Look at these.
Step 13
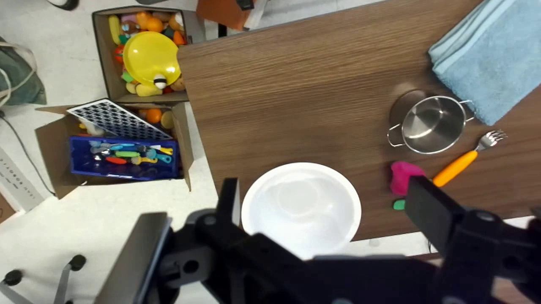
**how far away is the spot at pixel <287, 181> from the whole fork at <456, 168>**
12.4 inches.

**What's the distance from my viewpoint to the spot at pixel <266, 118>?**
22.1 inches.

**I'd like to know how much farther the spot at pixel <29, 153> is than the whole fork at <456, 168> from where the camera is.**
34.7 inches.

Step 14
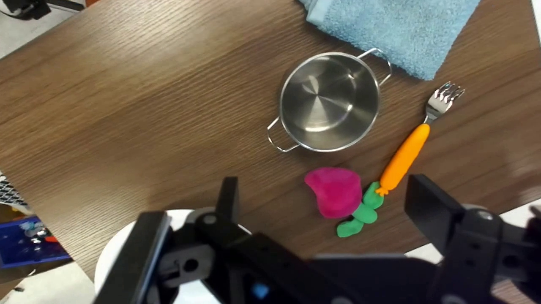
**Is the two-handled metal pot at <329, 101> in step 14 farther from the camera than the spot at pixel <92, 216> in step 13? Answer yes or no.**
No.

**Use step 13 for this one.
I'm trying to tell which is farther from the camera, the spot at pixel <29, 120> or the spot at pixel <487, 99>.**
The spot at pixel <29, 120>.

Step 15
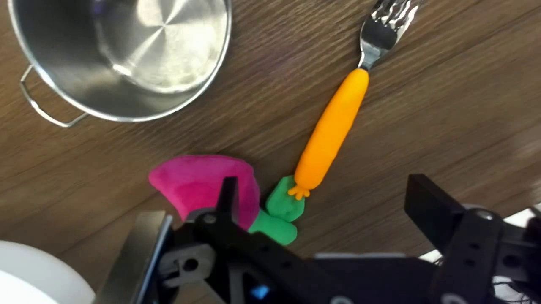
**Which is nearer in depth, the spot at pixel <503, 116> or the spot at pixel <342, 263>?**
The spot at pixel <342, 263>.

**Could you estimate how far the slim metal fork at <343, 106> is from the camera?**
8.5 inches.

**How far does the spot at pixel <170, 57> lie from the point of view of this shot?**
8.2 inches.

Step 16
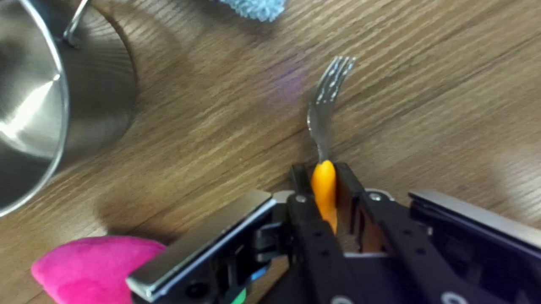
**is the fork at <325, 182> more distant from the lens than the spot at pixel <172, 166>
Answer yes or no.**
No.

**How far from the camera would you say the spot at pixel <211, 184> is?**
7.4 inches.

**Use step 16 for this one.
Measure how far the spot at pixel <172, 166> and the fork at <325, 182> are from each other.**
3.6 inches.

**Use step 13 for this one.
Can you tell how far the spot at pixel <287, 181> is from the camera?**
23.0 inches.

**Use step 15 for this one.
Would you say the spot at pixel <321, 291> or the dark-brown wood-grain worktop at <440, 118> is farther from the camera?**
The dark-brown wood-grain worktop at <440, 118>.

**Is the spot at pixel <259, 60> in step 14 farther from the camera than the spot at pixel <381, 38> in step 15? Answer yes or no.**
Yes.

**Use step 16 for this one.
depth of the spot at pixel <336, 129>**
6.9 inches.

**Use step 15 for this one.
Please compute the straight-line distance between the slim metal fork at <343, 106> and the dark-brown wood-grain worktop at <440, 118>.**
3.0 inches.

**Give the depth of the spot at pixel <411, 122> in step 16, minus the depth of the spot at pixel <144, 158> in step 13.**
-40.2 inches.

